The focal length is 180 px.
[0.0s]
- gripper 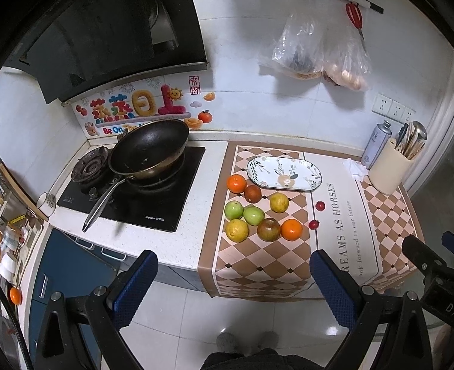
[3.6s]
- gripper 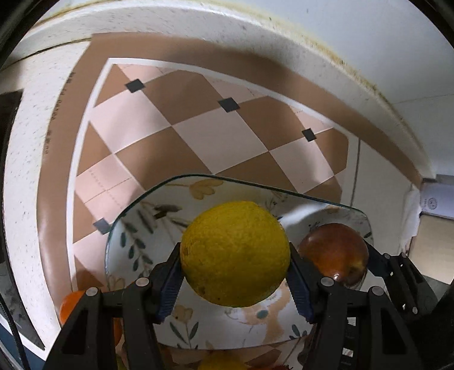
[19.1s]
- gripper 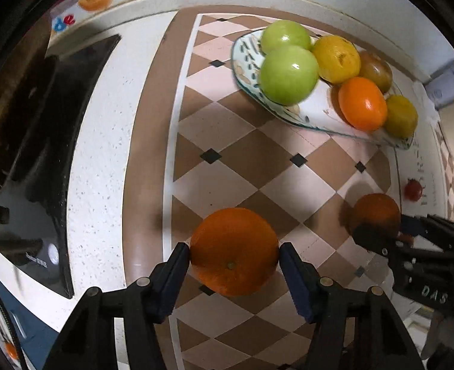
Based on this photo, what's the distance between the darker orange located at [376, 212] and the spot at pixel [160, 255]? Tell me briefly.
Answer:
About 7.4 in apart.
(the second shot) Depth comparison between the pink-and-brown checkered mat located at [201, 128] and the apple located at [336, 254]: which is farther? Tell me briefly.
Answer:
The pink-and-brown checkered mat is farther.
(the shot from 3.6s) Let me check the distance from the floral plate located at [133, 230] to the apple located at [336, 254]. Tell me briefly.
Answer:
Approximately 5.7 in.
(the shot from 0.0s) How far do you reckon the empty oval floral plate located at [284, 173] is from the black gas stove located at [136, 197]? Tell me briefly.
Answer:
roughly 21.4 in
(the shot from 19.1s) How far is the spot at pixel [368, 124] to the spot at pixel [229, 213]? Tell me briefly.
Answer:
approx 6.3 in
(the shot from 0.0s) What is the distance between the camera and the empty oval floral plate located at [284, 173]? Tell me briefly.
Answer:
25.4 in.
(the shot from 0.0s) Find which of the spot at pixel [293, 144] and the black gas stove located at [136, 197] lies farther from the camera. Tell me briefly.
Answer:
The spot at pixel [293, 144] is farther.
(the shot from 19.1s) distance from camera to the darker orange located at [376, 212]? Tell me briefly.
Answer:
It's roughly 4.4 in from the lens.
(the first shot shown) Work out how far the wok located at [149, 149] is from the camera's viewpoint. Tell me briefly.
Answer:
Depth: 26.9 in.
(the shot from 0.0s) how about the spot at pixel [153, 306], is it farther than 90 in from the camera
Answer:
nope
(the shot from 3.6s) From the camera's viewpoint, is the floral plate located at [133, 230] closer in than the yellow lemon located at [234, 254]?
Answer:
nope
